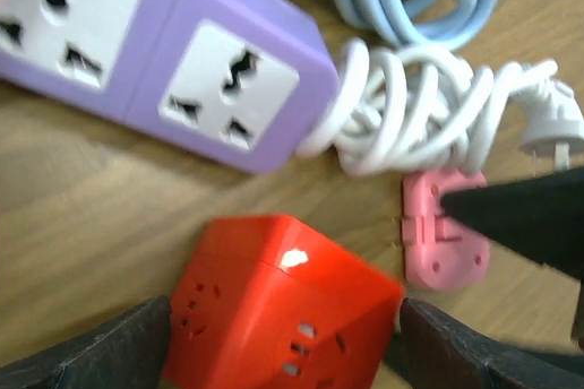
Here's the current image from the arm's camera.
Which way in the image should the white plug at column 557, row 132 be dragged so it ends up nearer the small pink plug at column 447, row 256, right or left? left
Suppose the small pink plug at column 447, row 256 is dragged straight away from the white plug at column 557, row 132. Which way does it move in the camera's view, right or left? left
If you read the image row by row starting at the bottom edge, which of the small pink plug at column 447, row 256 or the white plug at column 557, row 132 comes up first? the small pink plug
